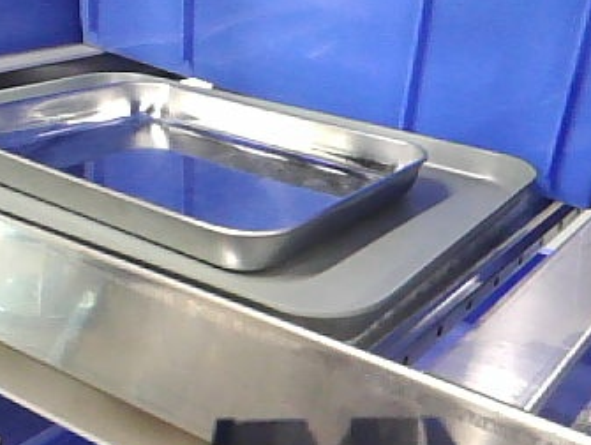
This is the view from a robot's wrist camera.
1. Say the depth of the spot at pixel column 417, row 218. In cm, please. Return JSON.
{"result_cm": 46.0}
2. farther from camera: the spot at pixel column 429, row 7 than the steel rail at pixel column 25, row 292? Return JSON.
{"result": true}
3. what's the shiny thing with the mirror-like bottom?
a metal tray
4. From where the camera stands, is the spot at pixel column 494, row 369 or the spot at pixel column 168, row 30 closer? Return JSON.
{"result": "spot at pixel column 494, row 369"}
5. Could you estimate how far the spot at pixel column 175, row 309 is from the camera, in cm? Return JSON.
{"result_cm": 34.5}
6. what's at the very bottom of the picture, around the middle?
dark gripper fingertips, it looks like
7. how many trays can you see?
two
